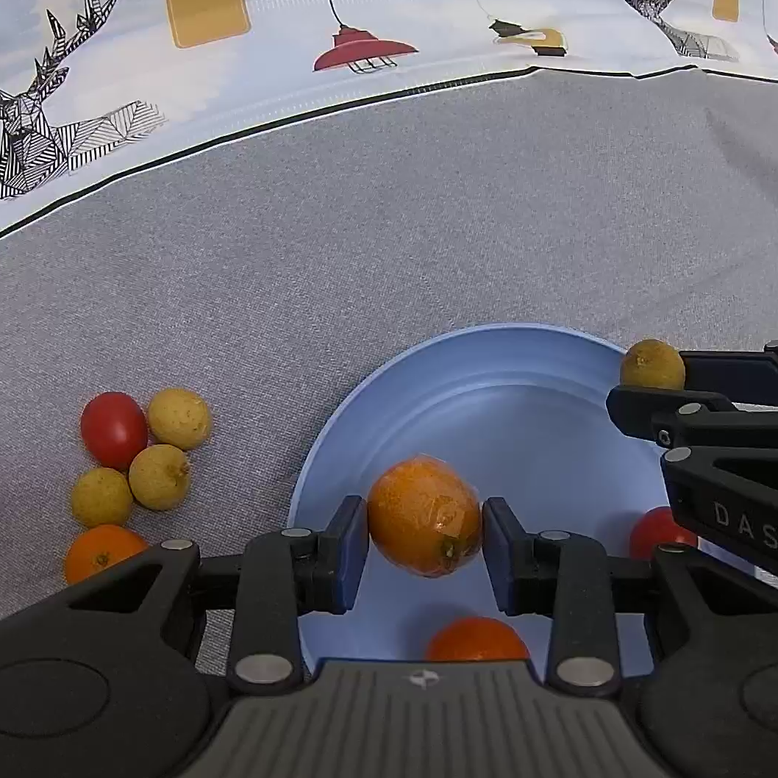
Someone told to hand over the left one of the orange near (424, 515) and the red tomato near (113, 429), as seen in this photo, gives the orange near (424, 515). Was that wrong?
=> Yes.
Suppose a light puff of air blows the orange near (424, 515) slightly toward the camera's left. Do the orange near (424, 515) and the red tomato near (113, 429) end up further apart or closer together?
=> Closer together.
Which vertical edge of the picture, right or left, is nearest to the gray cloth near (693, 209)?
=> Right.
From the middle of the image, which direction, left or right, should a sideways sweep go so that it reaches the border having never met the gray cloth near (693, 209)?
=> Left.
